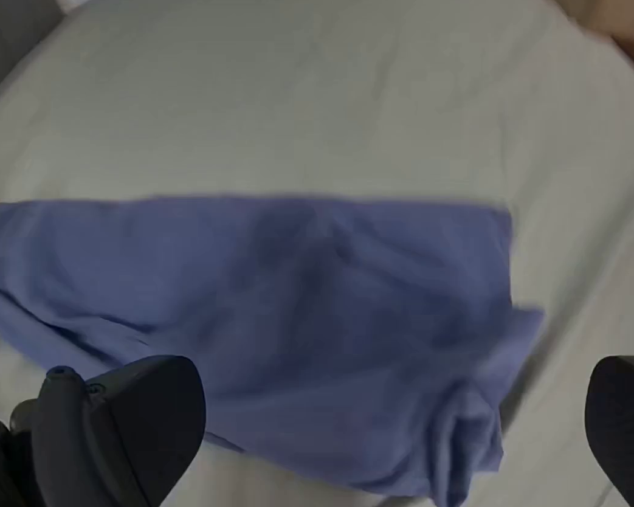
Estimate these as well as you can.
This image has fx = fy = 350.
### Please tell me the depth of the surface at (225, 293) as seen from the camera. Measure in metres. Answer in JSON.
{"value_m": 0.249}

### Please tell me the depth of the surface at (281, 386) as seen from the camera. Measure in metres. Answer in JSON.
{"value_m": 0.210}

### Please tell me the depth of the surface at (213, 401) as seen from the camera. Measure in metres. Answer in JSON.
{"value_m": 0.212}

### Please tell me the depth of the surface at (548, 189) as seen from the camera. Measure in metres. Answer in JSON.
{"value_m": 0.237}

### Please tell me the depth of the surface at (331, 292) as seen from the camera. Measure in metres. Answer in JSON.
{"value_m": 0.234}

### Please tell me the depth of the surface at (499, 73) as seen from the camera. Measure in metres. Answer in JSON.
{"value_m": 0.307}

